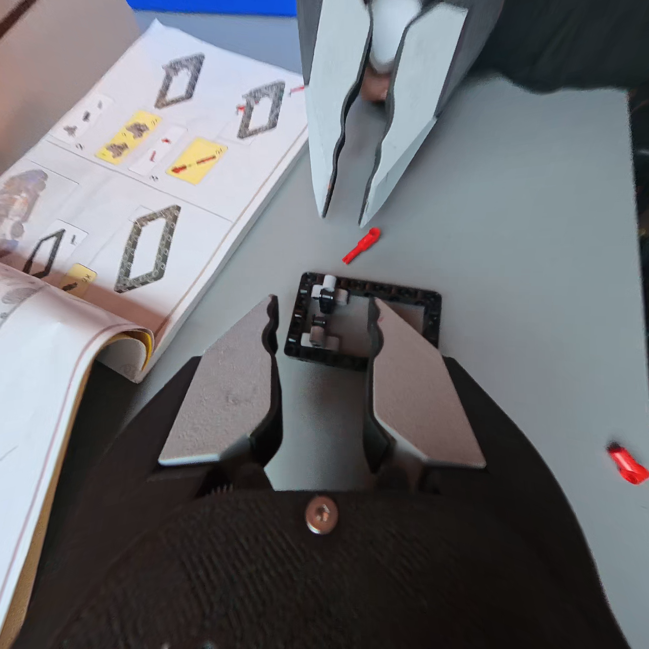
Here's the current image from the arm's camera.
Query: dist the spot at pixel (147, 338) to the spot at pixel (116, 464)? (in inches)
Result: Approximately 4.3 in.
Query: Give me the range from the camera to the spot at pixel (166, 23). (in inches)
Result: Maybe 10.7 in.
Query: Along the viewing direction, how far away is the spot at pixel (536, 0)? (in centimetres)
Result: That's 18.8 cm.
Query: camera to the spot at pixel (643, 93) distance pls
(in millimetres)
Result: The spot at pixel (643, 93) sits about 223 mm away.
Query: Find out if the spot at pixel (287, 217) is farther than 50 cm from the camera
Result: No
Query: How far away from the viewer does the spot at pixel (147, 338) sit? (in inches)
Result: Roughly 6.1 in.
